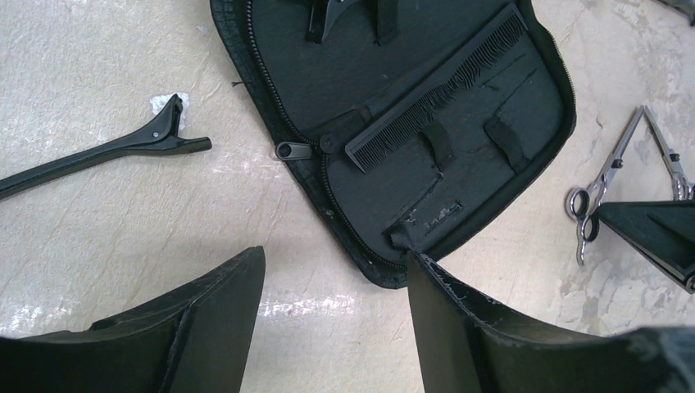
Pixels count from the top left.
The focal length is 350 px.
The picture puts the thin black clip at (155, 141) at a depth of six inches.
The gap between the jaw tips and the black comb at (409, 116) is about four inches.
To reach the thin black clip at (155, 141), the hand has to go left.
